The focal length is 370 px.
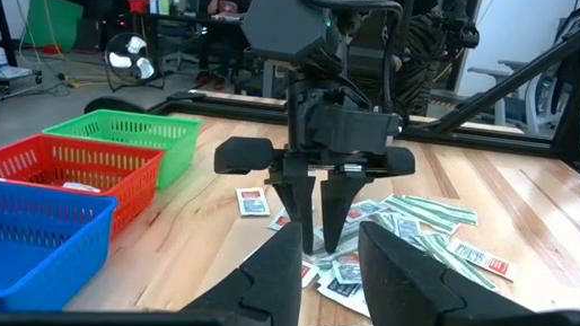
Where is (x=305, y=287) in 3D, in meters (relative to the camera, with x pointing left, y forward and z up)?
(-0.013, 0.298, -0.103)

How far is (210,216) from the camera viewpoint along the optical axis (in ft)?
1.281

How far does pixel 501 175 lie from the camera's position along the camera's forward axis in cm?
54.9

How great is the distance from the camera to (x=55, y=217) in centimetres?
30.7

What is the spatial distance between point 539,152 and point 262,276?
72.3 centimetres

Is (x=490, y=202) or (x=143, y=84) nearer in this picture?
(x=490, y=202)

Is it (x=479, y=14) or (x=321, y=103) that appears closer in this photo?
(x=321, y=103)

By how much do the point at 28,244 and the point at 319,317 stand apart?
25.9 centimetres

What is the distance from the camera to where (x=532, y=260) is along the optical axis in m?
0.354

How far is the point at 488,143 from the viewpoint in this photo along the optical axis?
0.647m

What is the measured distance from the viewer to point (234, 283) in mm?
67

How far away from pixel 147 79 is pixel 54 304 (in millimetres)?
3763

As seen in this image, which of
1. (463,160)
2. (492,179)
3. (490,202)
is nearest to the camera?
(490,202)

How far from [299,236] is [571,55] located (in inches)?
29.42

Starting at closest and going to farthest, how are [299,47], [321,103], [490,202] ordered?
[299,47], [321,103], [490,202]

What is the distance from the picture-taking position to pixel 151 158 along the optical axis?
39.9 cm

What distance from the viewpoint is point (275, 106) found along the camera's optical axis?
74.8 centimetres

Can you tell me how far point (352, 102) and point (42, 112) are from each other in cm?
371.6

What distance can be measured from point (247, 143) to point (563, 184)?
502 mm

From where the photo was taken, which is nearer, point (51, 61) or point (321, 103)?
point (321, 103)

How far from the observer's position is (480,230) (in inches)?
15.72

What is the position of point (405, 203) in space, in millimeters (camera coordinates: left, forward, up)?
(-142, 443, -50)

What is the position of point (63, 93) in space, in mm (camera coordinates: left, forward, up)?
(2310, 3796, 714)
